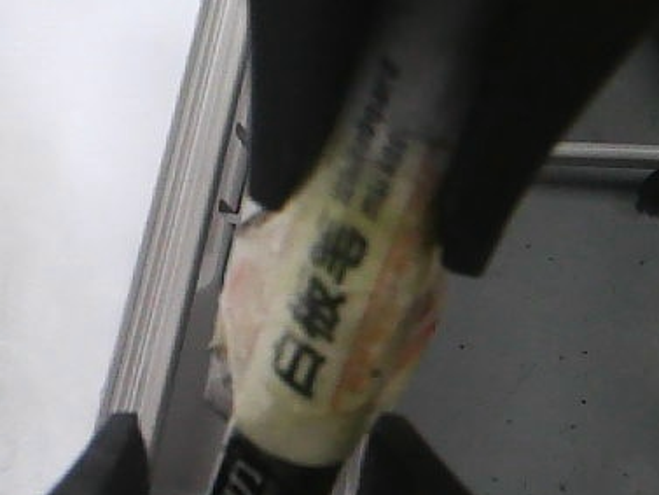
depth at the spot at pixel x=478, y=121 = 0.081 meters.
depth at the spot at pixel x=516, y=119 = 0.079 meters.
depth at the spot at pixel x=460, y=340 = 1.096 meters.
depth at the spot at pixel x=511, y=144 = 0.081 meters.
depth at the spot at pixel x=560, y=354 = 1.065 meters.
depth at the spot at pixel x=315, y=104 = 0.084 meters.
